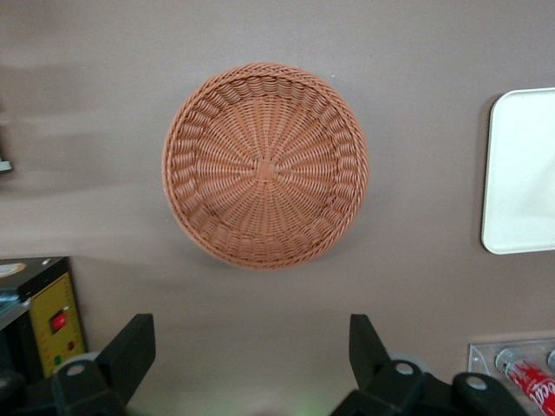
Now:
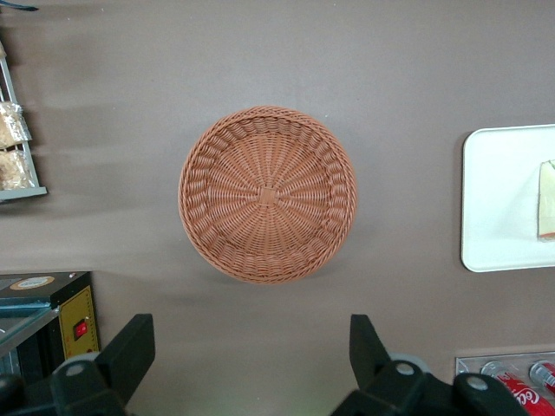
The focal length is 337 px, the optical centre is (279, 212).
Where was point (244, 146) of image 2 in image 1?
[238, 113]
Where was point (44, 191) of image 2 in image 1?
[8, 166]
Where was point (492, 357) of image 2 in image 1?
[509, 344]
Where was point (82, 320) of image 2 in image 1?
[60, 311]
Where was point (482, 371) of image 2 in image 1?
[497, 359]
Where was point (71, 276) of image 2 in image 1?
[45, 262]
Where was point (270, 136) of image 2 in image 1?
[267, 100]
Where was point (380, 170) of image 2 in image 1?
[394, 139]
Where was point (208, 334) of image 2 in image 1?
[202, 322]
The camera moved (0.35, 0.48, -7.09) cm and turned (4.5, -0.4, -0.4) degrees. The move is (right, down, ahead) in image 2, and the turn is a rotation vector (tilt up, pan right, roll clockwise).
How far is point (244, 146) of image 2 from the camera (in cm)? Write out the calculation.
In image 1: (238, 113)
Lens distortion: small
Corrected for the turn = (238, 113) rotated by (-4.5, 0.4, 0.4) degrees = (242, 141)
Parallax in y = 141 − 146 = -5 px, too small to triangulate
Estimated depth ≈ 58.0 cm
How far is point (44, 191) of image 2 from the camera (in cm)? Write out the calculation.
In image 1: (8, 166)
Lens distortion: small
Corrected for the turn = (8, 166) rotated by (-4.5, 0.4, 0.4) degrees = (14, 191)
Parallax in x = 14 − 44 = -30 px
Pixels from centre = 14 − 279 = -265 px
Depth = (focal length × move right − pixels from centre × move ahead) ÷ parallax = (337 × 0.35 − (-265) × (-7.09)) ÷ (-30) = (117.95 − 1878.85) ÷ (-30) = -1760.9 ÷ (-30) = 58.7 cm
